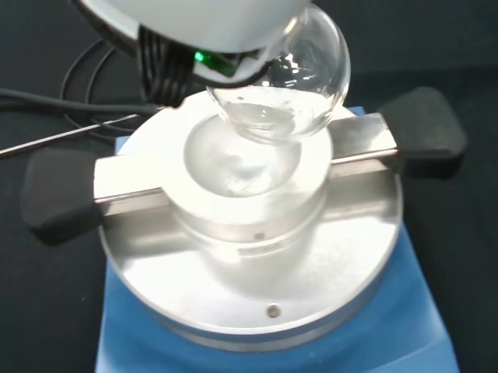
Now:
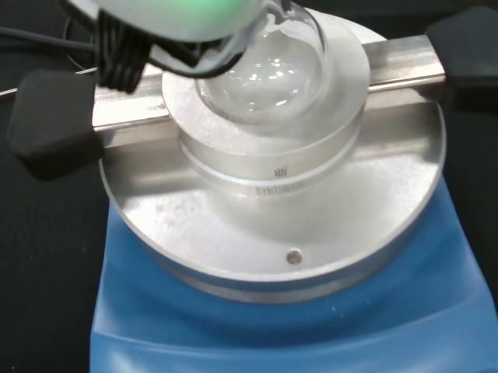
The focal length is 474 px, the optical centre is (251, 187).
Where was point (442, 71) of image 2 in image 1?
[394, 146]
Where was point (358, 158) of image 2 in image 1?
[327, 219]
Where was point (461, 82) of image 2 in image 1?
[410, 155]
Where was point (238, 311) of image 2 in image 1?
[225, 358]
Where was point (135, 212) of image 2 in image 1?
[132, 272]
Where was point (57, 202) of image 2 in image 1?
[57, 256]
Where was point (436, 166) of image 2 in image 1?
[394, 225]
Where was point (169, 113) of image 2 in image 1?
[161, 186]
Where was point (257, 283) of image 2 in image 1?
[240, 335]
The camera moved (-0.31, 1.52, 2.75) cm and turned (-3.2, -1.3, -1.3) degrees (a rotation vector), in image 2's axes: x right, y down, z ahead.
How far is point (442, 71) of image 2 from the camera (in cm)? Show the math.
Match in image 1: (394, 146)
Lens distortion: small
Corrected for the turn = (394, 146) rotated by (3.2, 1.3, 1.3) degrees = (408, 122)
Disparity in y = 122 - 71 = 51 px
Pixels from centre = 122 - 187 = -65 px
Depth = (focal length · move down - pixels from centre · move ahead) / disparity = (474 · 1.52 - (-65) · 2.75) / 51 = (720.48 - (-178.75)) / 51 = 899.23 / 51 = 17.6 cm
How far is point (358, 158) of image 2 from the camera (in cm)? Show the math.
Match in image 1: (327, 219)
Lens distortion: small
Corrected for the turn = (327, 219) rotated by (3.2, 1.3, 1.3) degrees = (337, 194)
Disparity in y = 194 - 158 = 36 px
Pixels from centre = 194 - 187 = 7 px
Depth = (focal length · move down - pixels from centre · move ahead) / disparity = (474 · 1.52 - 7 · 2.75) / 36 = (720.48 - 19.25) / 36 = 701.23 / 36 = 19.5 cm
